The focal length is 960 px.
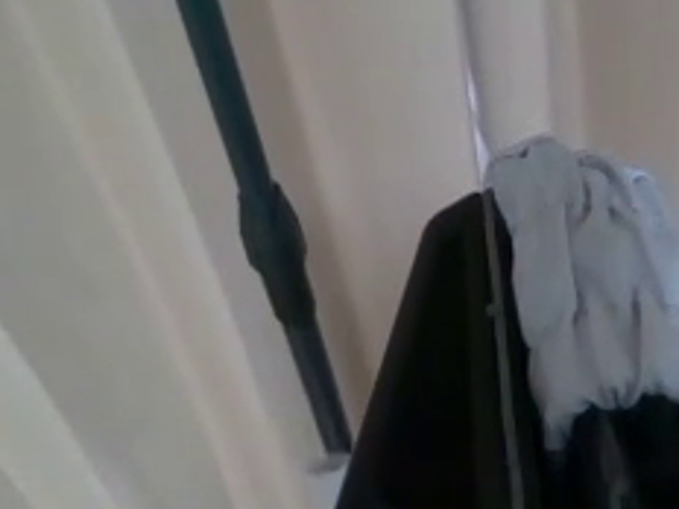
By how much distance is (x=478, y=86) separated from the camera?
2.136 feet

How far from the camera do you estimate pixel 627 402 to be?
0.077 meters

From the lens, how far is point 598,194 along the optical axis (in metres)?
0.096

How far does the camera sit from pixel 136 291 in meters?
0.798

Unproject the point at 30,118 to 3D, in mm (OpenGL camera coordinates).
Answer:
(-207, 93, -672)

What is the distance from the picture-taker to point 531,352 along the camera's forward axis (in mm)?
83

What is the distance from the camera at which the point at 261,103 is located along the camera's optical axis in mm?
688

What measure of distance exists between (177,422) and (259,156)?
0.486m

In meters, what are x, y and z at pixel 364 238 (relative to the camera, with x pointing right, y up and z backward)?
(0.021, 0.015, -0.795)

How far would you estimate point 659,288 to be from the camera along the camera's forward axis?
84 mm

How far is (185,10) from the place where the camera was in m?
0.425

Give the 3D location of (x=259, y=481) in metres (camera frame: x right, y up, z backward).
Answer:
(-0.080, -0.229, -0.981)

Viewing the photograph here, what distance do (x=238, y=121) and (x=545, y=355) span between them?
1.305 ft

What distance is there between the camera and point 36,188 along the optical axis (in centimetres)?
70.1
